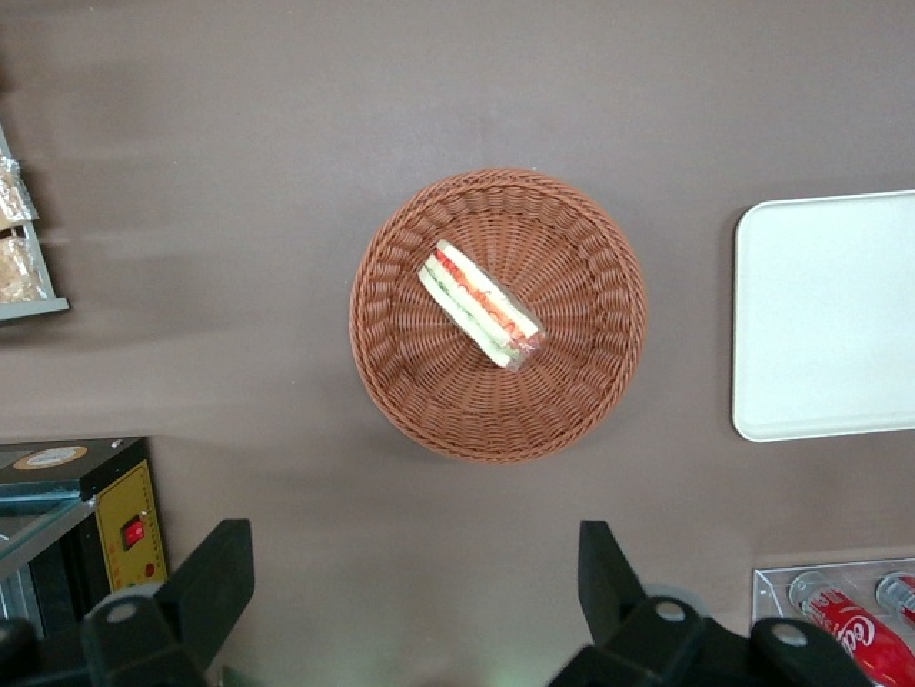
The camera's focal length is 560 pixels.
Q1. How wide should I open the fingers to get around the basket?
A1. 292 millimeters

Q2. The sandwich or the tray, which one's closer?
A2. the sandwich

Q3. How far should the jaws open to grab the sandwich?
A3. 50 millimeters

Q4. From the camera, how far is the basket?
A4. 585 millimeters

